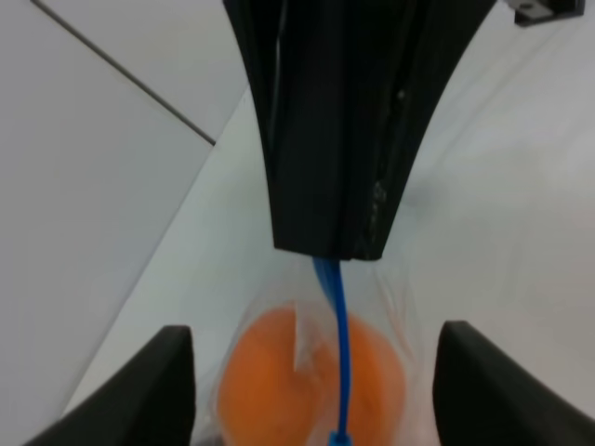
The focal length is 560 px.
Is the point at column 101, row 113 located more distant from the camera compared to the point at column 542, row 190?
Yes
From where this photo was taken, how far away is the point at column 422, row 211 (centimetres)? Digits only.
35.6
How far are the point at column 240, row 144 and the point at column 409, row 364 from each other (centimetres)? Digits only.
32.0
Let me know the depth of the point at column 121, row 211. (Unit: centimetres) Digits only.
51.9
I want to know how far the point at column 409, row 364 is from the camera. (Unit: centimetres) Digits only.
30.5
